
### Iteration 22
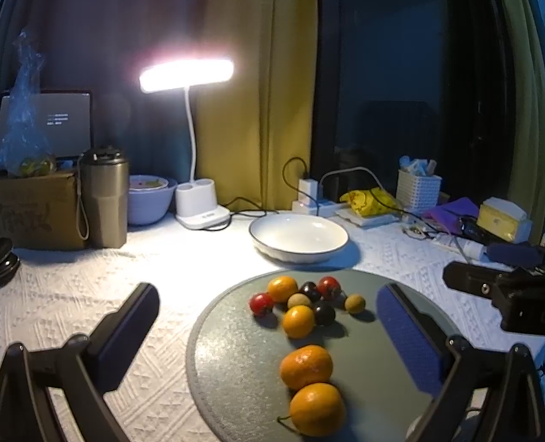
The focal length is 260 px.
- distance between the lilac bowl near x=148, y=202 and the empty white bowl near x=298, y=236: 28.9 cm
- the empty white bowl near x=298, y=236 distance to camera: 48.9 cm
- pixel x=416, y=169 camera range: 59.9 cm
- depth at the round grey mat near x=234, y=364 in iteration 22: 21.4 cm
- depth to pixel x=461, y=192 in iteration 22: 97.9 cm

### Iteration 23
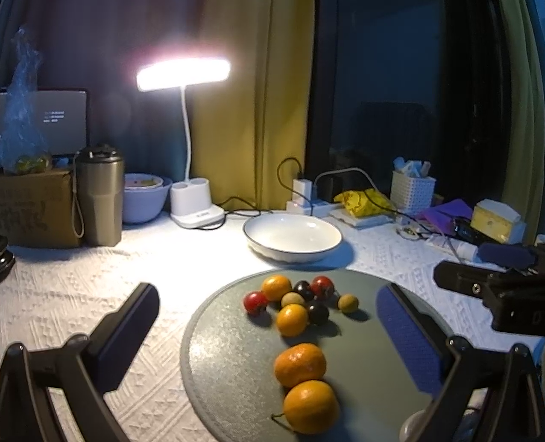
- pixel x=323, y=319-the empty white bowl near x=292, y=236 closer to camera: Pixel x=323, y=319
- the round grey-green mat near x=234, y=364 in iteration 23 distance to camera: 21.4 cm
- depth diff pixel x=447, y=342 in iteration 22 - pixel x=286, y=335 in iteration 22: -18.5 cm

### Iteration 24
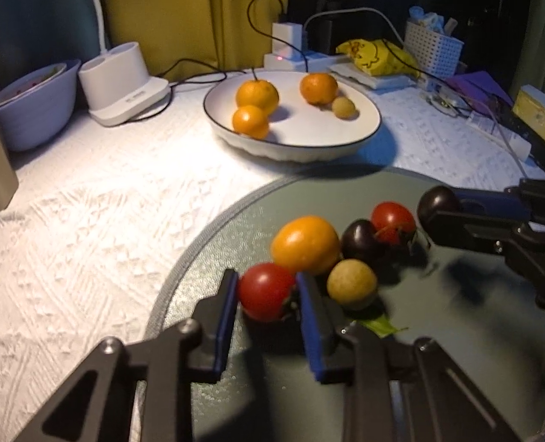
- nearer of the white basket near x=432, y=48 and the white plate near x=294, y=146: The white plate
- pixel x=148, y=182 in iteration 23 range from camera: 52.7 cm
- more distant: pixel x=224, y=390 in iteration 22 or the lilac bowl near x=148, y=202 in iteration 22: The lilac bowl near x=148, y=202 in iteration 22
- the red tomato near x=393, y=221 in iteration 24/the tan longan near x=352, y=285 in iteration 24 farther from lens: The red tomato
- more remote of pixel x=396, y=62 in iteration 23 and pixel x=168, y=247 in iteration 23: Pixel x=396, y=62 in iteration 23
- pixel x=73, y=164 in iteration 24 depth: 20.1 cm
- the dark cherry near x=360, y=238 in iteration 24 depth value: 13.7 cm
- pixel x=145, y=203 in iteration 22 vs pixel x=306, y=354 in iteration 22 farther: Pixel x=145, y=203 in iteration 22
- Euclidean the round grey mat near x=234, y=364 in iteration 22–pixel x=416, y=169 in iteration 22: 62.1 cm
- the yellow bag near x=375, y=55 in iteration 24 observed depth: 31.6 cm
